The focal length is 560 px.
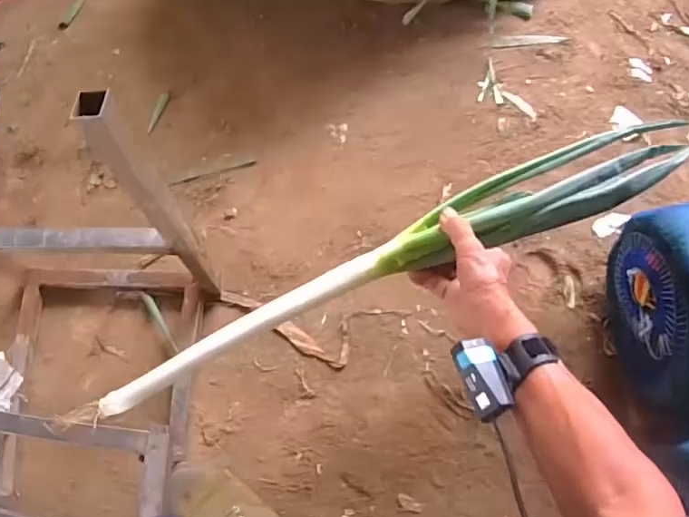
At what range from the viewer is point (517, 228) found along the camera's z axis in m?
0.613

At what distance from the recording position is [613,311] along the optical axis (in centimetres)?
78.3

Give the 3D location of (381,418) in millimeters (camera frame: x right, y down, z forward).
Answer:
(52, 220, 746)

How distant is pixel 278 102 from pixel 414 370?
1.632 ft

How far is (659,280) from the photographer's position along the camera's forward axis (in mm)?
650

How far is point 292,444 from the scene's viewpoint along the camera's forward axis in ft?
2.400

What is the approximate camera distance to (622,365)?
76.0cm

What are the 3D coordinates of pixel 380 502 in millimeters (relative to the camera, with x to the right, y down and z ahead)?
(51, 327, 700)

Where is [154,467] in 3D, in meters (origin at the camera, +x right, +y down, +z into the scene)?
(-0.202, 0.214, 0.533)

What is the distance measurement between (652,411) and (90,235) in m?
0.793

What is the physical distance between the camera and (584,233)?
87.2 centimetres

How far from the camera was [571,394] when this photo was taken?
41.8 cm

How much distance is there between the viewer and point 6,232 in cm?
63.7

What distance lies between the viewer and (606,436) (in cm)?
37.5
